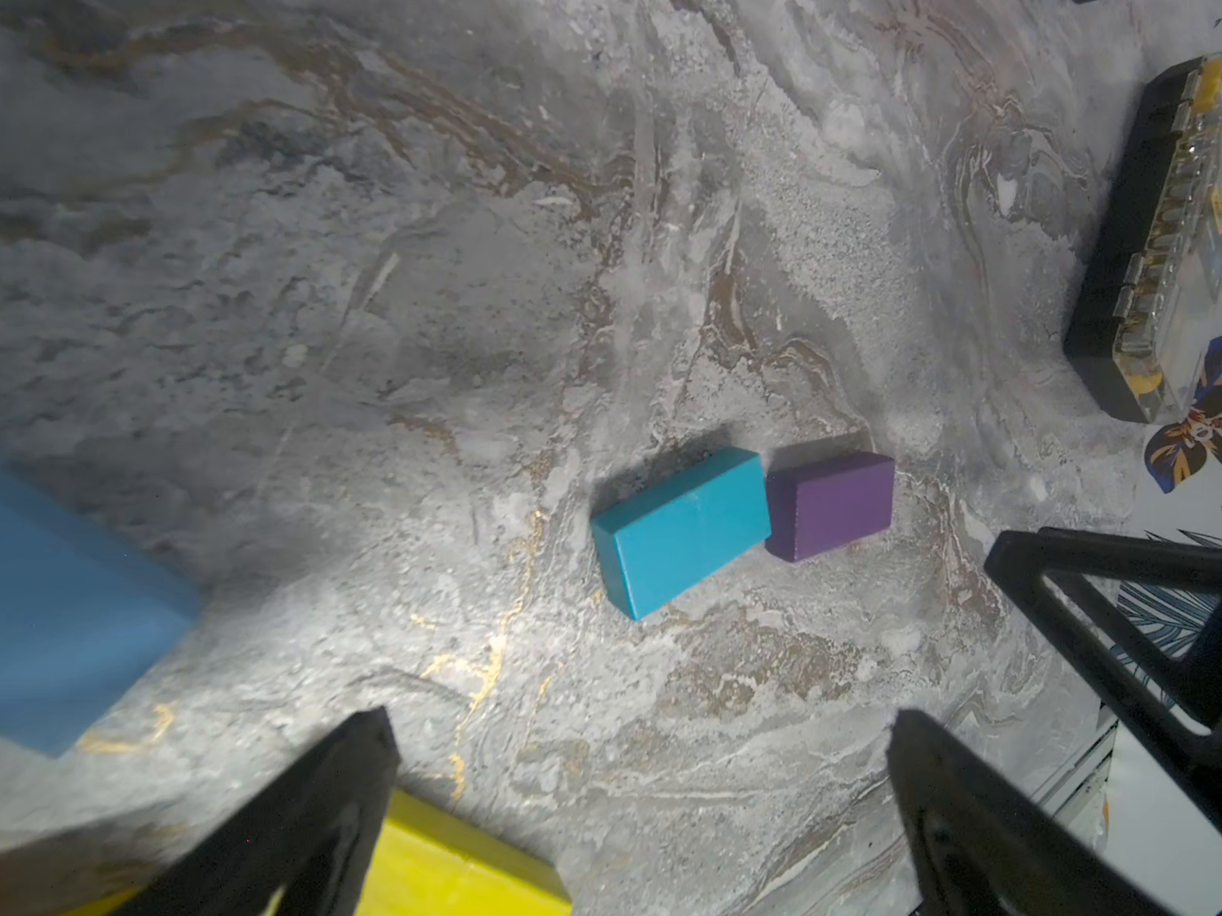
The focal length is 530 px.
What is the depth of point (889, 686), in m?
0.272
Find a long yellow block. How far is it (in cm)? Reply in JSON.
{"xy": [456, 887], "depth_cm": 14.0}
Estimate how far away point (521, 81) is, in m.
0.131
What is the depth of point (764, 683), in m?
0.215
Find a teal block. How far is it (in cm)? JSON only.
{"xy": [680, 531], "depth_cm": 16.0}
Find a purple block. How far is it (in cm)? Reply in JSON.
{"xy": [827, 498], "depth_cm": 19.6}
